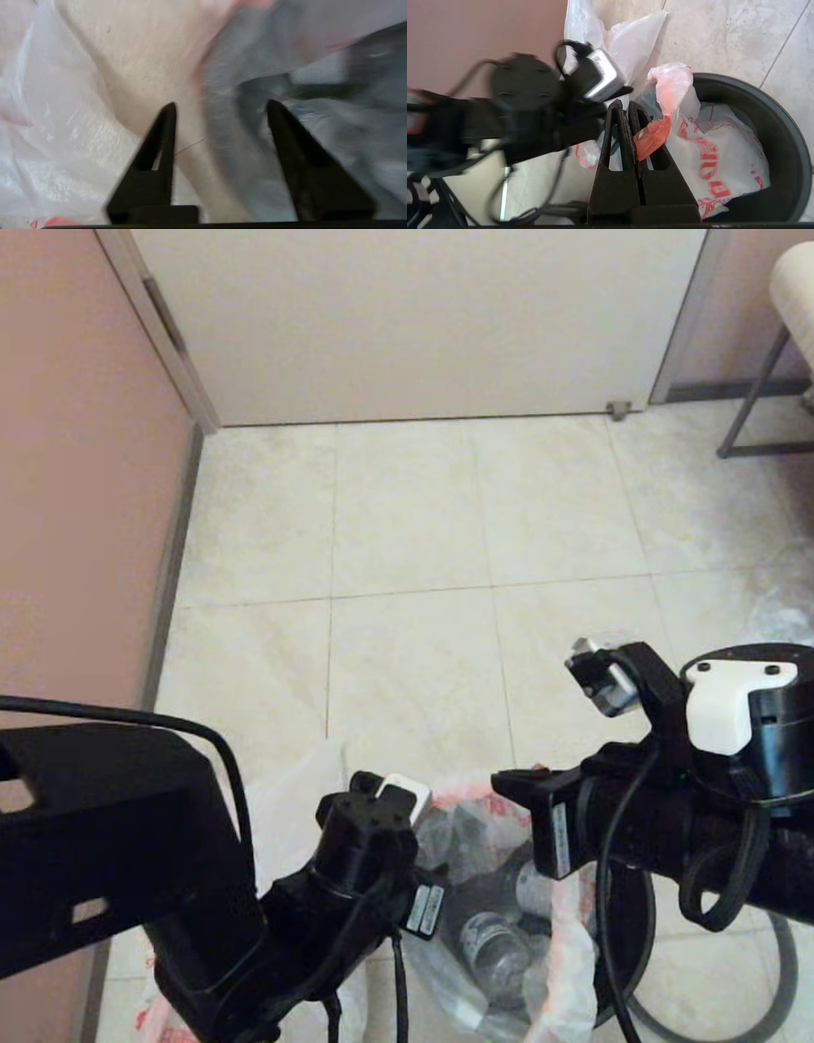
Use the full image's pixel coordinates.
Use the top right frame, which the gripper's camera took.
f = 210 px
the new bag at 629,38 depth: 57.2 cm.
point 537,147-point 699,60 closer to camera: Point 537,147.
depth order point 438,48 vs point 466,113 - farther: Point 438,48.
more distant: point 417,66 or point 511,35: Point 511,35.
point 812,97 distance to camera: 40.9 cm.
